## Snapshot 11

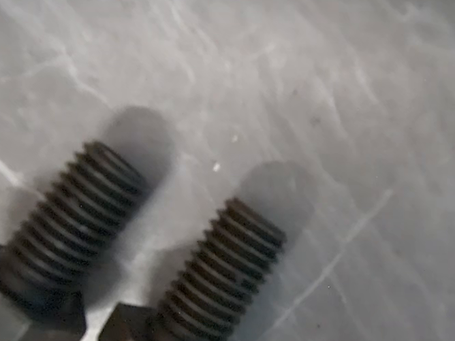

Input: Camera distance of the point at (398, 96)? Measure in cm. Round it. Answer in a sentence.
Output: In this image, the depth of the point at (398, 96) is roughly 8 cm.
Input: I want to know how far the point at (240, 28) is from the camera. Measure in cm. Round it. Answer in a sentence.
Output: The point at (240, 28) is at a depth of 8 cm.
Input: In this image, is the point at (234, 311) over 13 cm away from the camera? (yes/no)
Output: No
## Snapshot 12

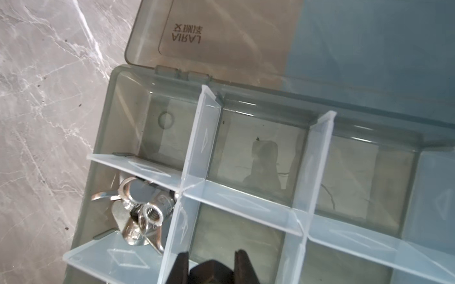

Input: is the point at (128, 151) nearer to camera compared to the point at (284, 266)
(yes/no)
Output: No
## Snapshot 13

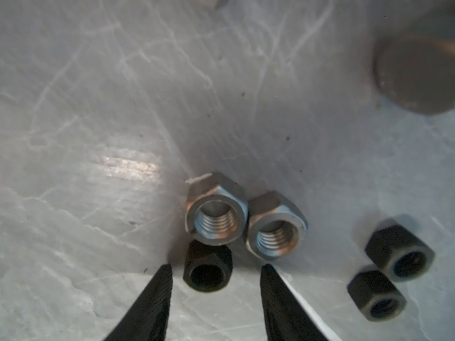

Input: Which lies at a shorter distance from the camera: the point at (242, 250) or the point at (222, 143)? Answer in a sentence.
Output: For the point at (242, 250) versus the point at (222, 143), closer to the camera is the point at (222, 143).
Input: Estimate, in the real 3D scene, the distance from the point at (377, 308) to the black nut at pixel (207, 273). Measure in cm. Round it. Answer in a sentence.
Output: The actual distance between the point at (377, 308) and the black nut at pixel (207, 273) is close to 9 cm.
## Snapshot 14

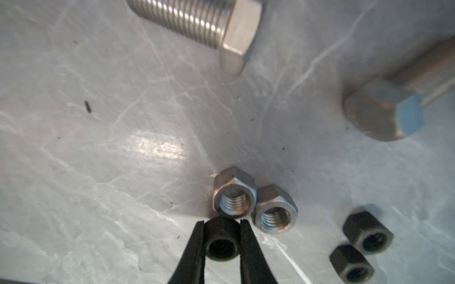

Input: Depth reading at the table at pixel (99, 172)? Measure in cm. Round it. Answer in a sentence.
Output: Looking through the camera, the table at pixel (99, 172) is about 10 cm away.
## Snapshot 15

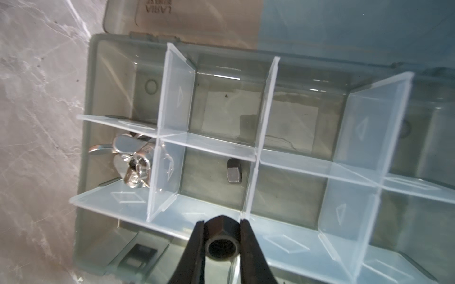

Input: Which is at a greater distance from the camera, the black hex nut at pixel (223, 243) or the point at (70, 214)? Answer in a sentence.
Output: Out of the black hex nut at pixel (223, 243) and the point at (70, 214), the one further from the camera is the point at (70, 214).
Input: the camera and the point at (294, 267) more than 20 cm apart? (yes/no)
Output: No
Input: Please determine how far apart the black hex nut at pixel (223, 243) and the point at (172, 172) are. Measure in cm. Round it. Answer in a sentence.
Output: In the real scene, the black hex nut at pixel (223, 243) and the point at (172, 172) are separated by 8 cm, point to point.
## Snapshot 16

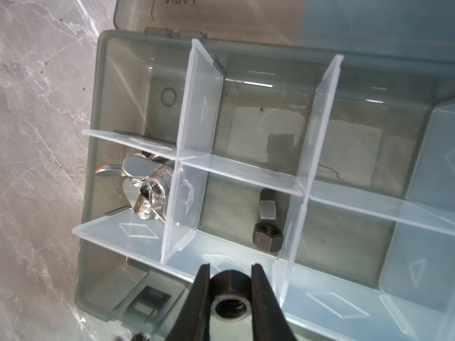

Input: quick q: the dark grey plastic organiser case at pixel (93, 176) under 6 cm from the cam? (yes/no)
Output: No
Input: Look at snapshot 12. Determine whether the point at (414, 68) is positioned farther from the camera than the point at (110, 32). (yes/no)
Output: No
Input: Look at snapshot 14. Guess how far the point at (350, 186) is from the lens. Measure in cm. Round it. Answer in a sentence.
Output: The point at (350, 186) is at a depth of 10 cm.
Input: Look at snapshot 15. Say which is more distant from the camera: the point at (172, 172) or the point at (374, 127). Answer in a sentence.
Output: Checking the point at (172, 172) against the point at (374, 127), the farther from the camera turns out to be the point at (172, 172).
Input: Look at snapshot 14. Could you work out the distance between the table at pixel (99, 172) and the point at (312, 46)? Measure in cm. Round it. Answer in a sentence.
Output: A straight line from the table at pixel (99, 172) to the point at (312, 46) would be 13 cm long.
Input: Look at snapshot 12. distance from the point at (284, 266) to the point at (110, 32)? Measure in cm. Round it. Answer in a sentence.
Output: The real-world distance between the point at (284, 266) and the point at (110, 32) is approximately 25 cm.
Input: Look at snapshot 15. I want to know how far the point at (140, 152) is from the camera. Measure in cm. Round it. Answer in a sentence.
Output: The distance from the camera to the point at (140, 152) is 14 cm.
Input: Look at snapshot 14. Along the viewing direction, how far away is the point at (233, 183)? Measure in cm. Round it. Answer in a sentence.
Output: The range from the camera to the point at (233, 183) is 8 cm.
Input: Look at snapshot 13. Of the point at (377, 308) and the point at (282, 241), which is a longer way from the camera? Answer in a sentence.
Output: Between the point at (282, 241) and the point at (377, 308), the one that lies farther from the camera is the point at (377, 308).
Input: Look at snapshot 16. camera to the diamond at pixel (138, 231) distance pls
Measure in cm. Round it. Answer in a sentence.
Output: The range from the camera to the diamond at pixel (138, 231) is 15 cm.
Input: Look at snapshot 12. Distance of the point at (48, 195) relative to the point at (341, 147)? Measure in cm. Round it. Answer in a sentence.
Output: Going straight from the point at (341, 147) to the point at (48, 195) covers 28 cm.
